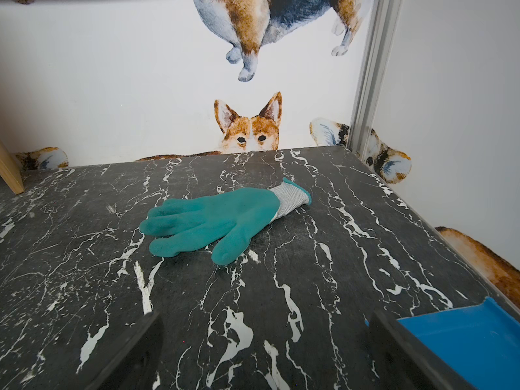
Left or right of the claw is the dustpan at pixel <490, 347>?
Right

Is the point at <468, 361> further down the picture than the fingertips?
Yes

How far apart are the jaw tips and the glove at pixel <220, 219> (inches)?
Approximately 8 in

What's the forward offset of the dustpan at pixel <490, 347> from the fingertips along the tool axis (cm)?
Approximately 5 cm

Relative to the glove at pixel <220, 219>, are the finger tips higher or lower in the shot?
Lower

